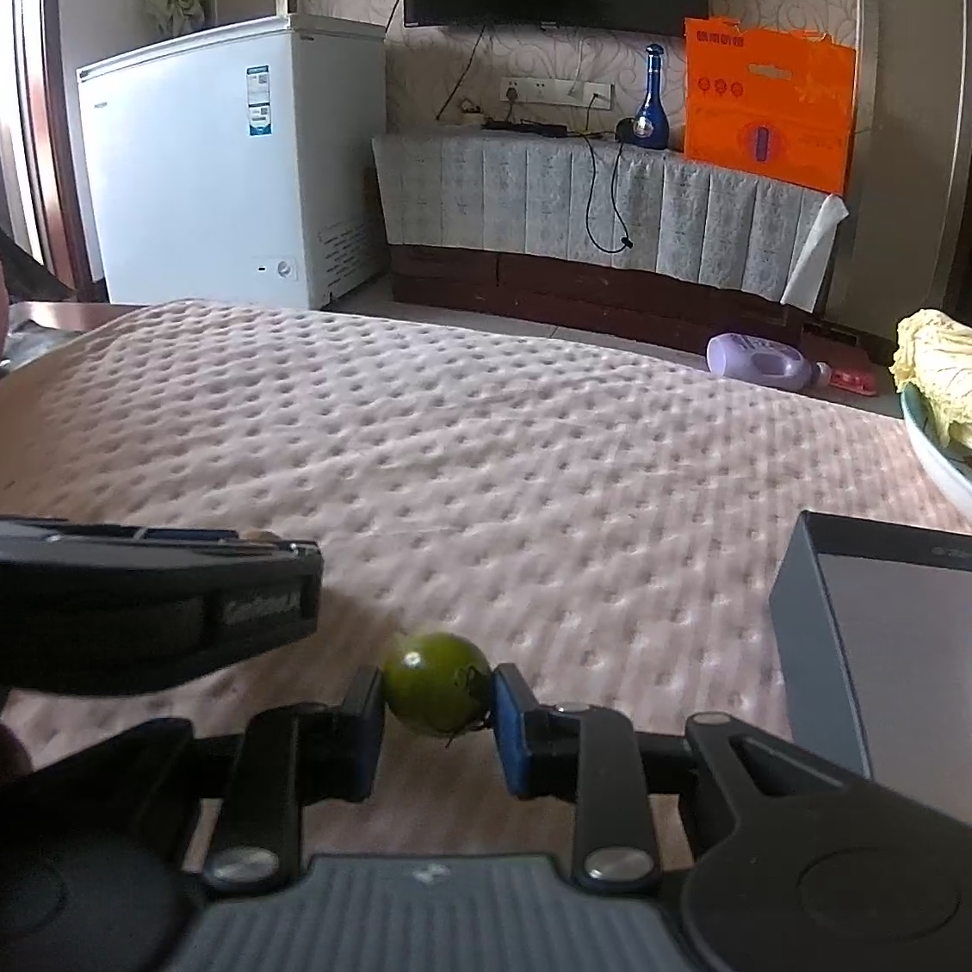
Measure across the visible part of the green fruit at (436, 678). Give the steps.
Actual size ≈ 2.2 cm
Edge pixels: (434, 736), (438, 631)
Size in pixels = √((438 - 434)² + (736 - 631)²) = 105 px
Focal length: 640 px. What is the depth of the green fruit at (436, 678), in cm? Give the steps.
Distance from the camera = focal length · actual size / size in pixels = 640 · 2.2 / 105 = 13.4 cm
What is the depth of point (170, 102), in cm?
137.7
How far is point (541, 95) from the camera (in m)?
1.624
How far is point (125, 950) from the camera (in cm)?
4.1
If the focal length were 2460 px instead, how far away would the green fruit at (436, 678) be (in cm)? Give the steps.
Distance from the camera = focal length · actual size / size in pixels = 2460 · 2.2 / 105 = 51.5 cm
